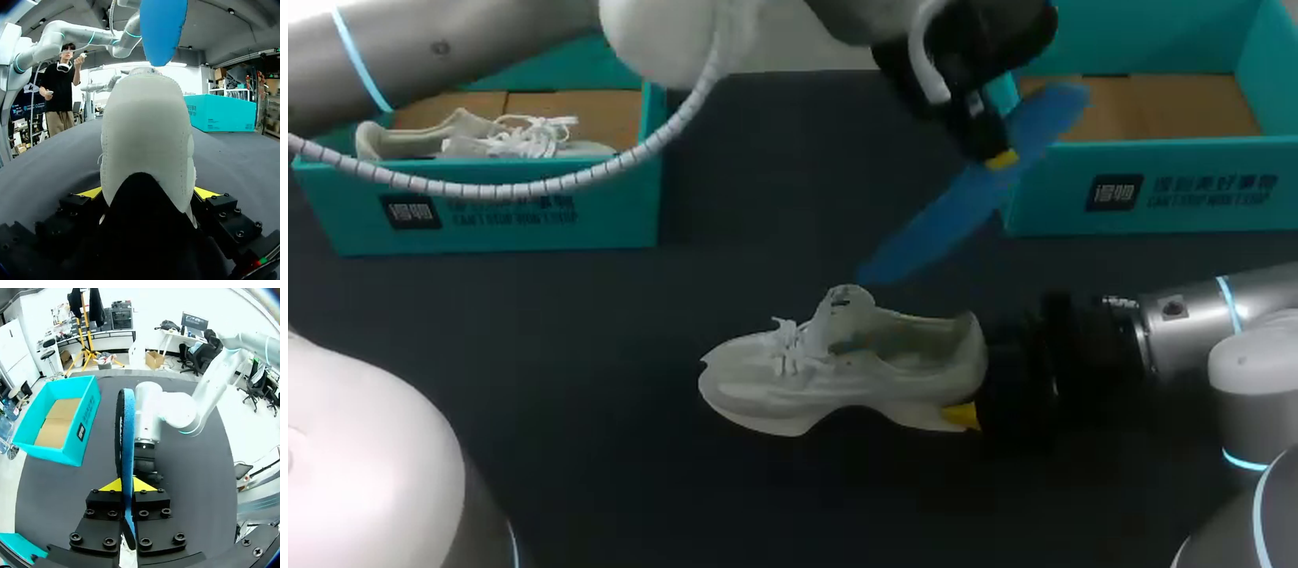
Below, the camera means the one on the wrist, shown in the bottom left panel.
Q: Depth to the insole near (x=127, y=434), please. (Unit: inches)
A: 3.1 inches
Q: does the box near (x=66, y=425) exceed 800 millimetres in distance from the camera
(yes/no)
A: no
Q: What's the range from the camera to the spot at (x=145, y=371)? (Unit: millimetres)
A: 769 millimetres
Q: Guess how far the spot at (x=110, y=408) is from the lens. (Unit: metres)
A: 0.569 metres
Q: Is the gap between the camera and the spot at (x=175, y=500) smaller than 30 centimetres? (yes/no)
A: no
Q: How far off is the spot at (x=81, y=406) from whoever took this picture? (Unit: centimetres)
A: 39.8 centimetres
